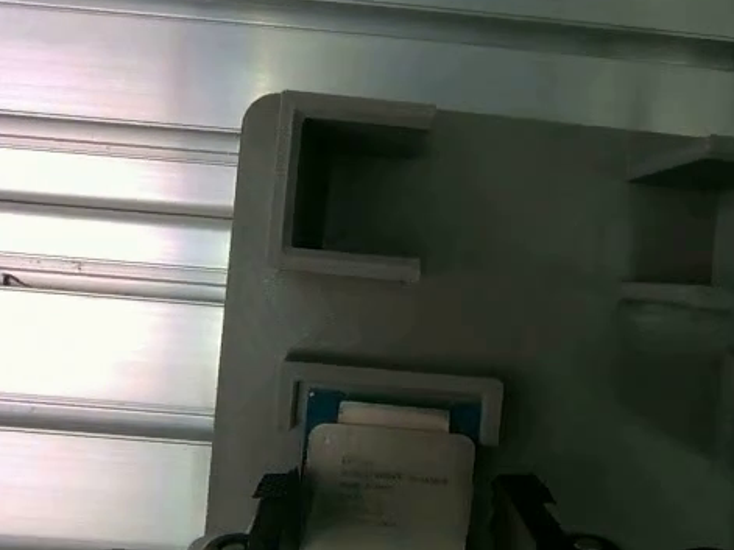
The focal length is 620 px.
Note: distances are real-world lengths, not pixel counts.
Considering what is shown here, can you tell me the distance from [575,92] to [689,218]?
48 millimetres

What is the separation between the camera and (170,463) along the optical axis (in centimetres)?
17.5

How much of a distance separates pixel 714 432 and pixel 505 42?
0.414 ft

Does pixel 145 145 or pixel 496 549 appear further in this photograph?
pixel 145 145

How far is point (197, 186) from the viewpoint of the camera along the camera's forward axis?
17.3 cm

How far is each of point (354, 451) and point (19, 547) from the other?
10.5cm

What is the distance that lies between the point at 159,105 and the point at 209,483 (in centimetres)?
10.6

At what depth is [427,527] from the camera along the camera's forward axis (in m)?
0.16

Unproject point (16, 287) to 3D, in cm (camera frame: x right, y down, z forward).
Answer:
(-9.9, 0.3, 17.1)

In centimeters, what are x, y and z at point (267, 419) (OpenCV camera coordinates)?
(-2.7, 3.9, 16.9)

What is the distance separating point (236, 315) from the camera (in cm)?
16.8

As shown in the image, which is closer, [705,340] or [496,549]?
[496,549]

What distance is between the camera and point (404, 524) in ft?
0.52

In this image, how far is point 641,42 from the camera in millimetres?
177

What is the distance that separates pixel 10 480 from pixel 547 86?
7.49 inches

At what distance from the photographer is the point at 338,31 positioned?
17.3cm

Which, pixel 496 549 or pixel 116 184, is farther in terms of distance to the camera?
pixel 116 184

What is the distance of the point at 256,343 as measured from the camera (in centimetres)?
16.8

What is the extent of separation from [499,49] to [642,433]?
0.12m

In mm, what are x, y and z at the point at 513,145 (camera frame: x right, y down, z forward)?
(40, -36, 170)

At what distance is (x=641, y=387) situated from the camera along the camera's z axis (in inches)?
6.84
